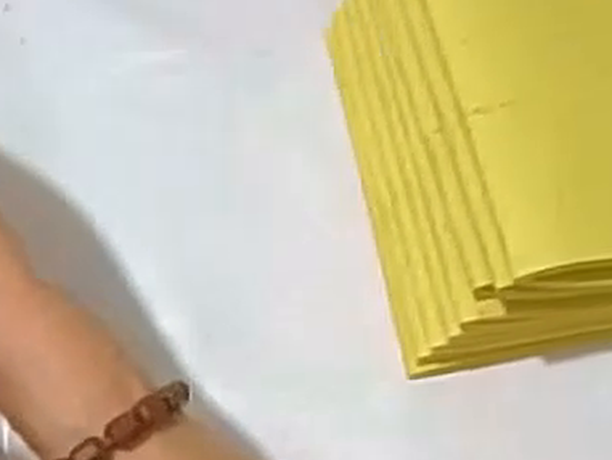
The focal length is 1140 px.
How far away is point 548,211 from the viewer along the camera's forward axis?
375 mm

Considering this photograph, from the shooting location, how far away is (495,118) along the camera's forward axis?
0.394 metres

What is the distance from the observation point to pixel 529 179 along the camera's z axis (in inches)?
15.02

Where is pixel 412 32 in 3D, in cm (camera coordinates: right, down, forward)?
(3.8, -7.1, 42.5)

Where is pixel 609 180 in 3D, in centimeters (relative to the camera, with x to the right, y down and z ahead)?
(10.0, -1.6, 38.1)

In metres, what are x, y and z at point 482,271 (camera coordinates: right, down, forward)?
(0.061, 0.014, 0.394)

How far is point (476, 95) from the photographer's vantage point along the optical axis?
1.305 feet

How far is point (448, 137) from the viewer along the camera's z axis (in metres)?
0.406

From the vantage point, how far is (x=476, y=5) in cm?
41.1

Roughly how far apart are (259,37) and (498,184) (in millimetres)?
171

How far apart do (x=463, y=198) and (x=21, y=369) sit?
17.7 centimetres

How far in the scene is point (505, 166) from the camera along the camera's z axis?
1.263 ft

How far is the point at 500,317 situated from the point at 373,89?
0.105 meters

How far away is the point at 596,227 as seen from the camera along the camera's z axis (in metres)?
0.374

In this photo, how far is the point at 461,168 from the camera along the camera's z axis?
1.320 feet

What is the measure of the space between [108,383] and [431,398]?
0.190 m
